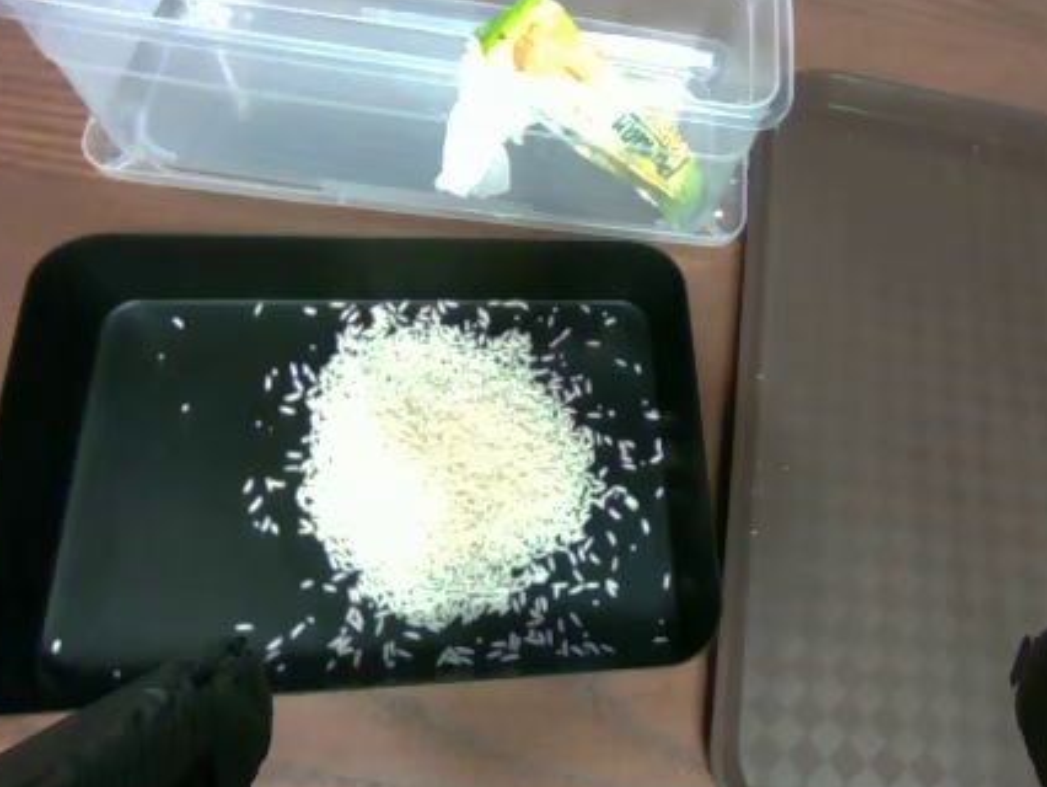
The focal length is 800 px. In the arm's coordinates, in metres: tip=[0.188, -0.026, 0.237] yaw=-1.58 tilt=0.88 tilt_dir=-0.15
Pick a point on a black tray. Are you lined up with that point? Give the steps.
Black tray: at (121, 561)
Where the gripper would land, going straight down: (528, 723)
Offset right in the image ≈ -0.166 m
Offset up in the image ≈ 0.056 m
Image right, in the arm's axes = (cos(yaw), sin(yaw)) = (cos(-1.58), sin(-1.58)) = (-0.009, -1.000)
Image up, in the arm's axes = (-sin(yaw), cos(yaw)) = (1.000, -0.009)
Move = offset right · image right + offset up · image up = -0.166 · (-0.009, -1.000) + 0.056 · (1.000, -0.009) = (0.057, 0.165) m
Target = tip + move = (0.188, -0.026) + (0.057, 0.165) = (0.245, 0.139) m
Distance to move = √(0.057² + 0.165²) = 0.175 m
Lined up (within 0.02 m)? 0.175 ≥ 0.02, so no
